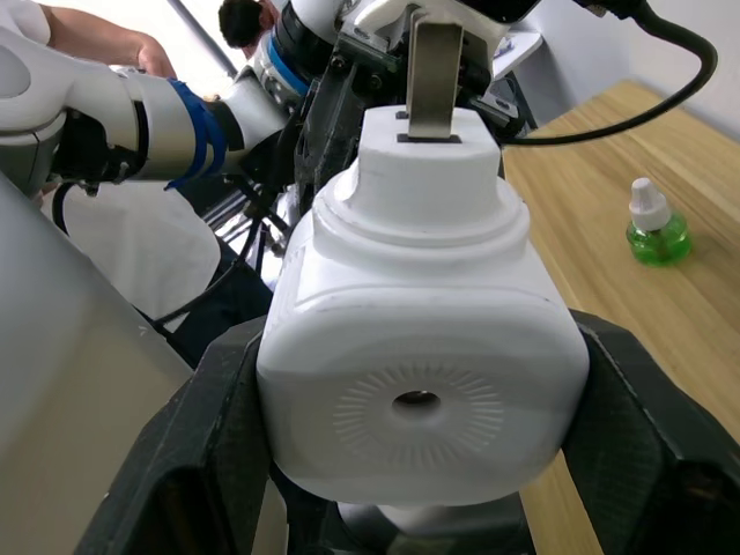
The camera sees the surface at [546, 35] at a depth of 898 mm.
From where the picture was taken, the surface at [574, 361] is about 71 mm away.
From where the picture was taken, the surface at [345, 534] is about 381 mm away.
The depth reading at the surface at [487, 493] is 91 mm.
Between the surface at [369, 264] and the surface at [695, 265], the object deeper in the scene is the surface at [695, 265].
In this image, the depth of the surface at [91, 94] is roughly 251 mm.
